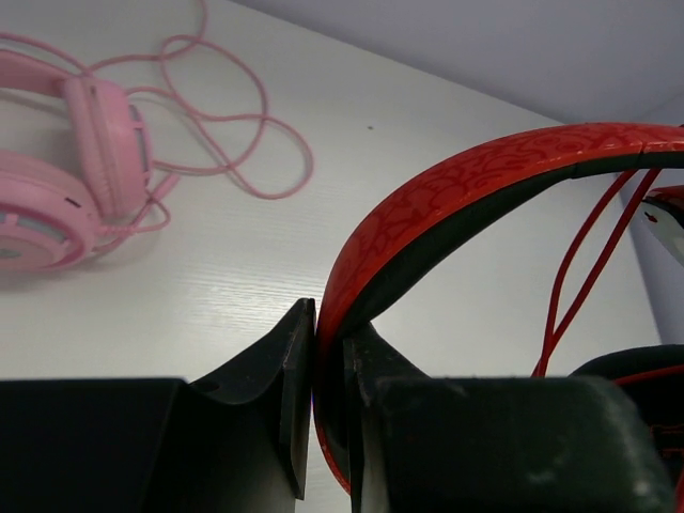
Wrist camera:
what depth is the spot at <315, 497> at ~36.6 cm
Now determine: the spot at <212, 324> or the spot at <477, 152>, which is farther from the camera? The spot at <212, 324>
Roughly how far is the spot at <322, 83> from the spot at <89, 270> in the actual scene? ~34.1 cm
Check if the spot at <322, 83> is closer to camera than the spot at <11, 186>. No
Please report the distance between the lens and the spot at <89, 270>. ~33.8 cm
So how far is the spot at <315, 497> from the spot at <150, 193>? ~30.6 cm
Along the viewing direction, how far away is the spot at <150, 193>? ~37.0 cm
